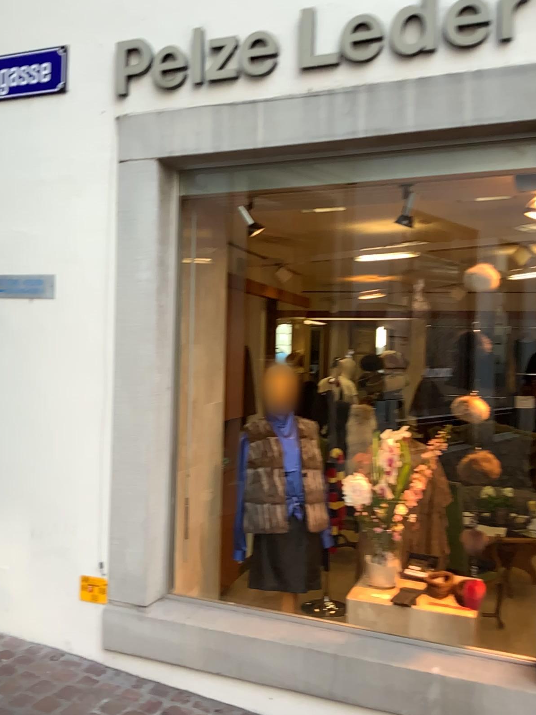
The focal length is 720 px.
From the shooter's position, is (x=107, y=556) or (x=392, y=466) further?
(x=392, y=466)

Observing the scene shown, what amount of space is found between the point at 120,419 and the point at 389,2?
1.94m

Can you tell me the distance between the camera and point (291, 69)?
9.06 ft

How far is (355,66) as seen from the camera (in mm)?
2657

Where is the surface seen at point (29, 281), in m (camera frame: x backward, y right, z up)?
(-3.24, -1.08, 0.35)

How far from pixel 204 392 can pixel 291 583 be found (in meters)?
1.02

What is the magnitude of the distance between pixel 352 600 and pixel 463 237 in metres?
2.46

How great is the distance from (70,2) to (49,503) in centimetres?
224

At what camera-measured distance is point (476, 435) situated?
278cm

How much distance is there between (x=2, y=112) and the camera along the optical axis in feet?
10.8

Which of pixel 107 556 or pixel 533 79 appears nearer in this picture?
pixel 533 79

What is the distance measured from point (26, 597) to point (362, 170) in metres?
2.40

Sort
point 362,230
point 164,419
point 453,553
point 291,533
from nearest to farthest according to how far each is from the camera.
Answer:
point 453,553 < point 164,419 < point 291,533 < point 362,230

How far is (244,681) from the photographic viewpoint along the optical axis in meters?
2.81

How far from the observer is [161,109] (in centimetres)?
298

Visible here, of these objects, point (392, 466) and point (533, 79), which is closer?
point (533, 79)

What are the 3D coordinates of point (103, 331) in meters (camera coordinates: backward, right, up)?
(-3.10, -0.71, 0.11)

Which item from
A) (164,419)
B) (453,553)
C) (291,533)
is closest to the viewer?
(453,553)

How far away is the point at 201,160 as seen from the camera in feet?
9.88

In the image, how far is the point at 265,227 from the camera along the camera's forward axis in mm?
4530

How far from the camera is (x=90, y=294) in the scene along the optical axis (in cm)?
313

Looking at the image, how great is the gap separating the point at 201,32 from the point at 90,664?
8.81ft

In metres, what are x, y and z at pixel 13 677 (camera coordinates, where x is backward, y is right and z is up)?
(-2.90, -1.04, -1.31)
